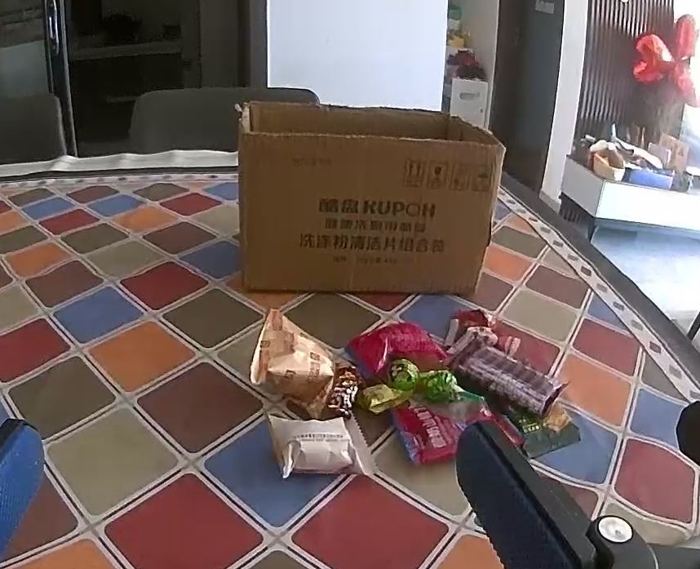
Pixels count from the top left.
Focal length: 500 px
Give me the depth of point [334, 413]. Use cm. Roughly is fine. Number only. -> 32
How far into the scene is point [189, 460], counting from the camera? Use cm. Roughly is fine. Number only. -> 29
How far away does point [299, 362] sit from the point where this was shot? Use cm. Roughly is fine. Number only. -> 32
